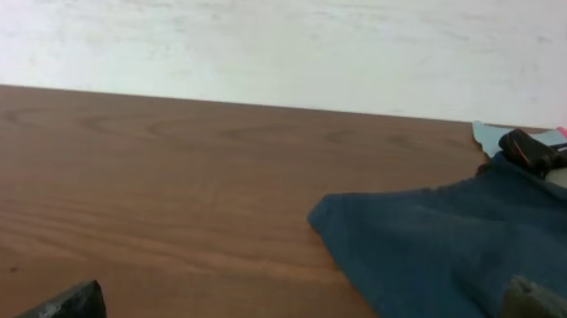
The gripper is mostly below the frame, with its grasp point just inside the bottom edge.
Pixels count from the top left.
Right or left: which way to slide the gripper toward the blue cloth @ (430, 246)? right
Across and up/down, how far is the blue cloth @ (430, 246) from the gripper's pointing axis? Shift 10.6 centimeters to the right and 12.5 centimeters down.
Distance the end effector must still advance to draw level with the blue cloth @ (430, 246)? 19.9 centimeters ahead.
